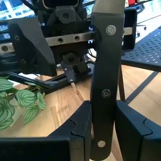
Input: Is the flat dark riveted bar at (104, 67) nearer than 6 cm to the camera or not?
Output: nope
Input: Along the optical axis, what's the offset from the point at (107, 57) to the point at (145, 23)? Round it. Tell me briefly.
Output: 341 cm more distance.
Input: Estimate the distance between the camera and the point at (134, 59). Round it. Answer in a sentence.
Output: I'd say 28 cm.
Input: Give the depth of the point at (62, 141) relative to the camera. Round it. Answer in a sentence.
Output: The depth is 3 cm.
Input: If I'm looking through this camera, how far away is the point at (14, 59)? Round it. Answer in a sentence.
Output: Its depth is about 19 cm.
Input: camera to the point at (134, 107) distance pls
Round it. Tell me briefly.
Output: Roughly 36 cm from the viewpoint.
